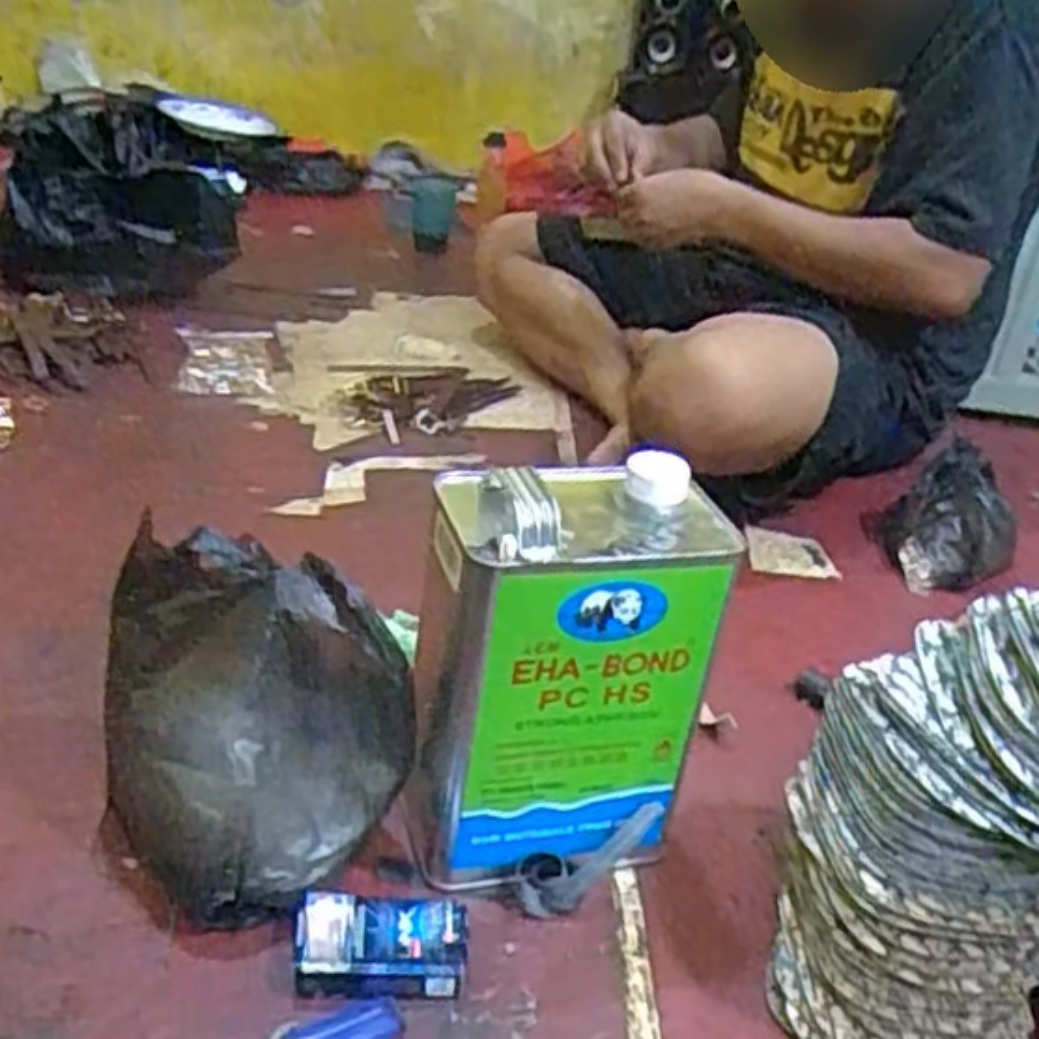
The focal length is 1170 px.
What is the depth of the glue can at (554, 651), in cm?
72.1
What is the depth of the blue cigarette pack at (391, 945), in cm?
66.7
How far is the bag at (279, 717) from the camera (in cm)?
70.2
